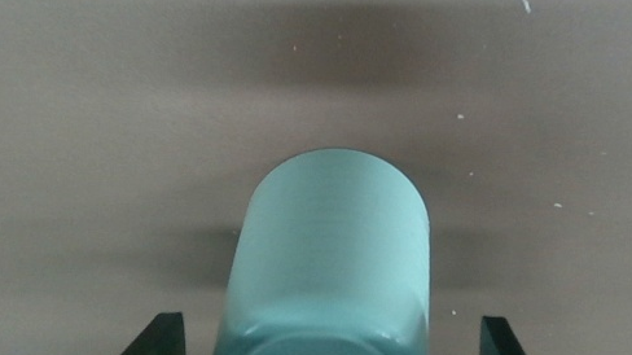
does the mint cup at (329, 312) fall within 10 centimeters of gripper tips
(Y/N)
Y
